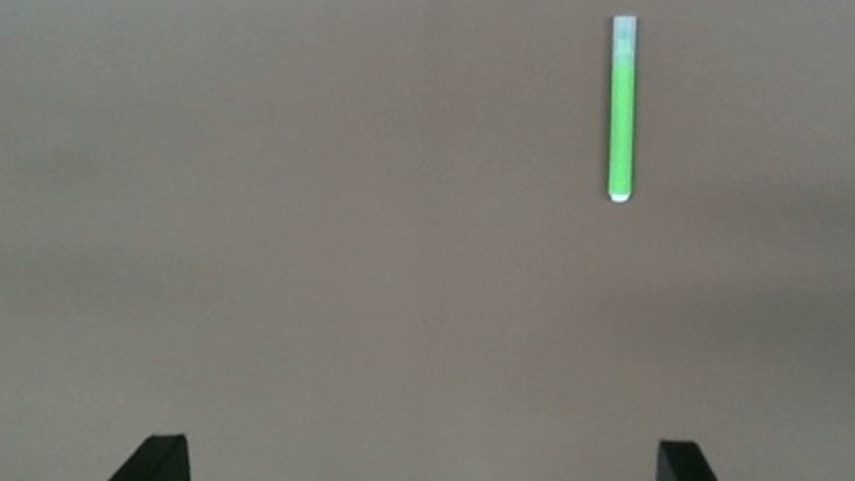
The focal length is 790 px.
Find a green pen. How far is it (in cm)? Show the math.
Pixel: (624, 25)
Edges: (619, 201), (624, 17)
Apparent size = √((624 - 619)² + (201 - 17)²) = 184 px
Real size ≈ 13.2 cm
Distance = focal length × real size / apparent size = 790 × 13.2 / 184 = 56.7 cm
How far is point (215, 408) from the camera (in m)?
0.637
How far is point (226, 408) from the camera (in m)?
0.637
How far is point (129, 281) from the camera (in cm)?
61.6
